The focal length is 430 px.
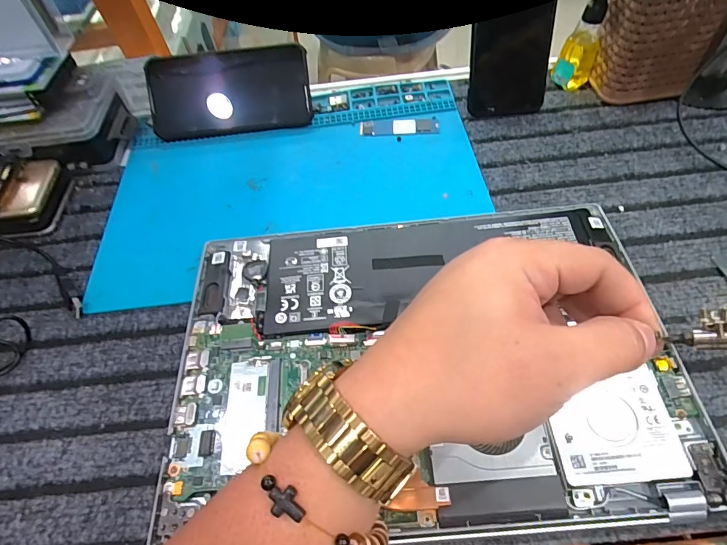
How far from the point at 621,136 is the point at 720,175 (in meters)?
0.087

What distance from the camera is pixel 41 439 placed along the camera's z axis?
0.974 ft

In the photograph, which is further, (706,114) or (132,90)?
(132,90)

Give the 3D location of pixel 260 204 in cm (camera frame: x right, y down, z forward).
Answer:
(-9.5, -6.3, 39.7)

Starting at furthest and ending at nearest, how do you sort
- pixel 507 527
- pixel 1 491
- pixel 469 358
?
1. pixel 1 491
2. pixel 507 527
3. pixel 469 358

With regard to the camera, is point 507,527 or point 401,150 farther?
point 401,150

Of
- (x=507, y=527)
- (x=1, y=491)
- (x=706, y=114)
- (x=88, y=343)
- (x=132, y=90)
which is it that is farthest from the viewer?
(x=132, y=90)

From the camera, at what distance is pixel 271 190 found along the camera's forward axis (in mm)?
404

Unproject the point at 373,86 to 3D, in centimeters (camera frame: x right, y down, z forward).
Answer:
(1.2, -20.3, 46.7)

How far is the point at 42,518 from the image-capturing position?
27.0cm

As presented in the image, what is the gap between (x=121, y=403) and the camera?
0.306m

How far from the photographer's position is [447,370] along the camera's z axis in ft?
0.530

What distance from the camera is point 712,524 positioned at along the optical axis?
0.235m

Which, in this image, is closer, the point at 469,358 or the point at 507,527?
the point at 469,358

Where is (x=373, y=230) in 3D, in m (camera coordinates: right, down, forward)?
(0.009, -0.034, 0.347)

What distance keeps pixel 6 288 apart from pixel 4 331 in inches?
1.86

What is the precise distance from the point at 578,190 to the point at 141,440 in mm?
396

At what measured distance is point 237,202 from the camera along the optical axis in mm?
400

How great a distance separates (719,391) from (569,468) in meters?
0.121

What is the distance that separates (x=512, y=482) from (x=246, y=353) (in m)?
0.187

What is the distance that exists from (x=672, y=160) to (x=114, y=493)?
1.679 ft

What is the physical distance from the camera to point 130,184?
0.412m

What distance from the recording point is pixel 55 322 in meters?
0.344
